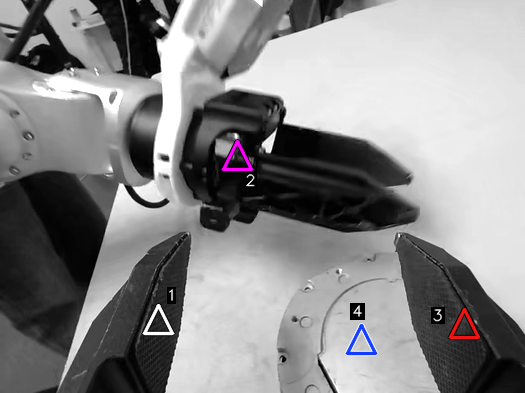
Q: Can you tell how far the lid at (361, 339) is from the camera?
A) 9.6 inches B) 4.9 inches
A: B
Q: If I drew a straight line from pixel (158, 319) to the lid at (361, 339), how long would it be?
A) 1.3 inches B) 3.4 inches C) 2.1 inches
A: B
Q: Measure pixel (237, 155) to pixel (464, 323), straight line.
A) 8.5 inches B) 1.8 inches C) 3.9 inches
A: C
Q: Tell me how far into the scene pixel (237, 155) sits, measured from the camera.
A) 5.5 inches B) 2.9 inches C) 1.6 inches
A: A
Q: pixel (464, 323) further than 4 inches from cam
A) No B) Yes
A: A
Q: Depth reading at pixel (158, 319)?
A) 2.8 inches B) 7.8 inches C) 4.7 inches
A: A
